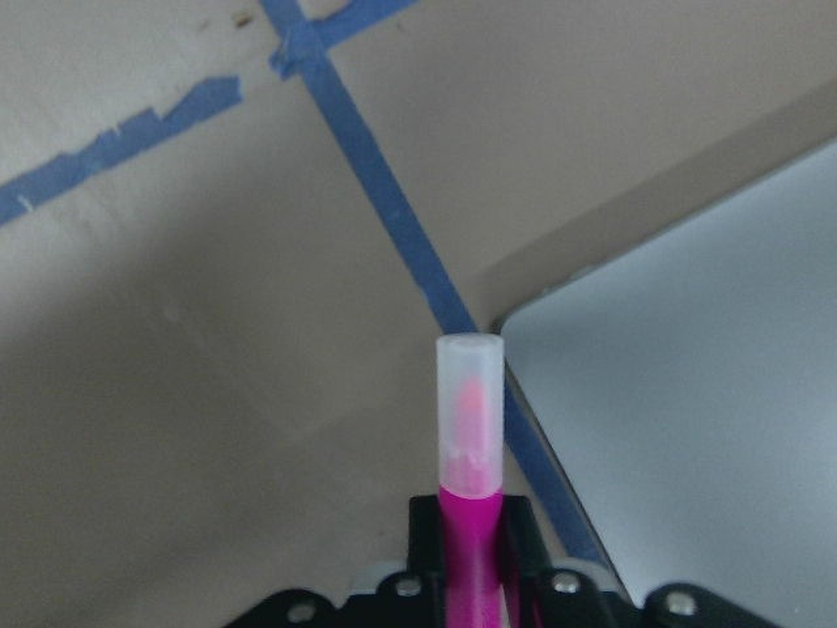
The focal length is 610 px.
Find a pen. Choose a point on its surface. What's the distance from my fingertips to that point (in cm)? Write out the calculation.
Where the fingertips would meet: pixel (469, 534), depth ≈ 16.0 cm
Pen: pixel (468, 359), depth ≈ 14.0 cm
Ahead = object depth − fingertip depth = 14.0 − 16.0 = -2.0 cm
Right of the fingertips ≈ -0.2 cm
Down from the fingertips ≈ -4.8 cm
Total distance = √(ahead² + right² + down²) = √((-2.0)² + (-0.2)² + (-4.8)²) = 5.2 cm
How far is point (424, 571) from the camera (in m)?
0.118
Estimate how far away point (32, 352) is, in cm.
18.4
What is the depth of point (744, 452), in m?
0.207
